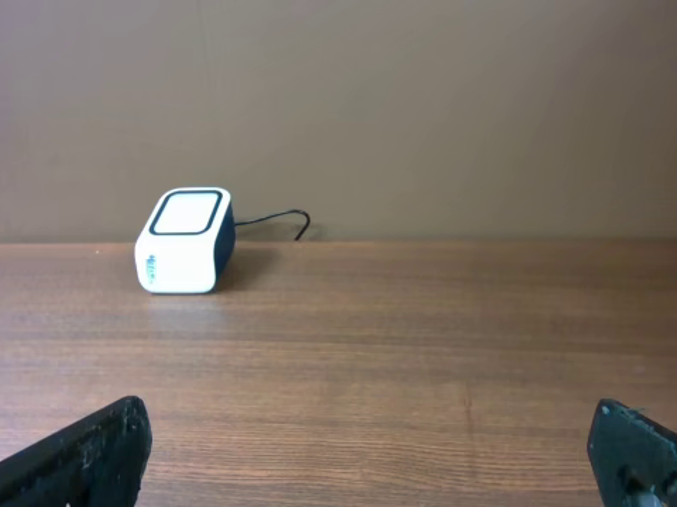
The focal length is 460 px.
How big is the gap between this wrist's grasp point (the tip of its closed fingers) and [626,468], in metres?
0.048

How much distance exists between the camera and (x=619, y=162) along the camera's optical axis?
0.564 m

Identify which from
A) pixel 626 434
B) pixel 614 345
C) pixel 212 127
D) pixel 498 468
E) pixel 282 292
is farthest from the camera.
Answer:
pixel 212 127

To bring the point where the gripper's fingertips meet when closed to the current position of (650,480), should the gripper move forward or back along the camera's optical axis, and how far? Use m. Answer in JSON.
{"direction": "back", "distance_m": 0.023}

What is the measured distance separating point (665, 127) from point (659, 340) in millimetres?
298

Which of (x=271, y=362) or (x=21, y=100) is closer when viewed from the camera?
(x=271, y=362)

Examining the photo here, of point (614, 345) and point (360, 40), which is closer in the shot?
point (614, 345)

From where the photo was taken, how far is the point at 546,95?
1.763 feet

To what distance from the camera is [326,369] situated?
39.2 centimetres

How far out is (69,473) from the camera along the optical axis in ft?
0.240

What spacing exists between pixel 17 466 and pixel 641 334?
1.565 feet

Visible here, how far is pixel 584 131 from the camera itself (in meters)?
0.552

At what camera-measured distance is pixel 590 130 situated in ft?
1.805

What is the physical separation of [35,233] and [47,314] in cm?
24.9

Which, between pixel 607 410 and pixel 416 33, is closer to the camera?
pixel 607 410

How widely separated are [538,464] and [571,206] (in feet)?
1.340

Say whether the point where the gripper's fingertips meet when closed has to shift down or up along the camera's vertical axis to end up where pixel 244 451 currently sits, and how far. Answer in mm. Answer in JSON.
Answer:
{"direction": "down", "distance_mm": 102}

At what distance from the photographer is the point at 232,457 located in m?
0.316

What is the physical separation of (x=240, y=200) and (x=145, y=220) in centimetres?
14.3

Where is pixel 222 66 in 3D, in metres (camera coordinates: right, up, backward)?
(-0.140, 0.227, -0.563)

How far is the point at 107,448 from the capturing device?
8.3 cm

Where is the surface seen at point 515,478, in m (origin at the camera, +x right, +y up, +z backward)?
(0.114, -0.144, -0.285)

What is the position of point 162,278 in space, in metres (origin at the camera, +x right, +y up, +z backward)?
(-0.191, -0.027, -0.515)

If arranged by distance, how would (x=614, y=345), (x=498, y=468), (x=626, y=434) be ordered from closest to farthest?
1. (x=626, y=434)
2. (x=498, y=468)
3. (x=614, y=345)

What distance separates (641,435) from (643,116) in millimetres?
600

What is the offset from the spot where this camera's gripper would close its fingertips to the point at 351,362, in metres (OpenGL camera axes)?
(0.006, -0.061, -0.304)

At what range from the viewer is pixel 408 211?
62.2 cm
